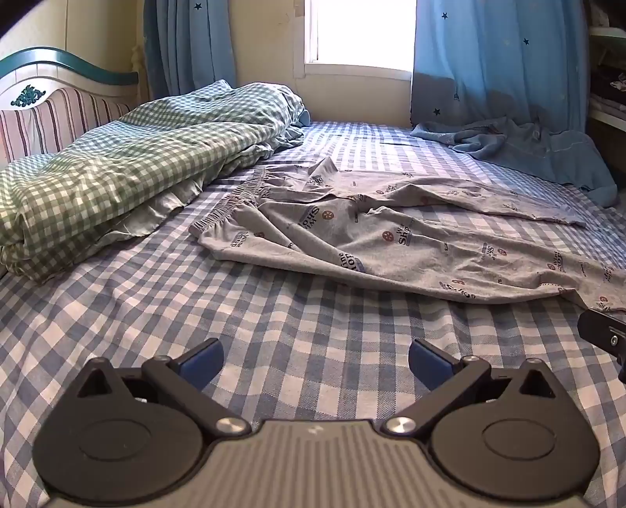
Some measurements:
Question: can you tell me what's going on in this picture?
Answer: a pair of grey printed pants is laid out on a bed with a blue and white checked sheet, with a bunched-up green checked cover to the left and a black gripper in front.

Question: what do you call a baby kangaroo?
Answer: a joey

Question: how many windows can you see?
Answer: just one

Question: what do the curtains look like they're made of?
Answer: they look like they're made of fabric.

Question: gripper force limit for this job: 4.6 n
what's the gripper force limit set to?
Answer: 4.6 n

Question: I want to know how far the blue-checked bedsheet located at (273, 344) is from the camera. I need it in centimetres. Number only.
Answer: 24.0

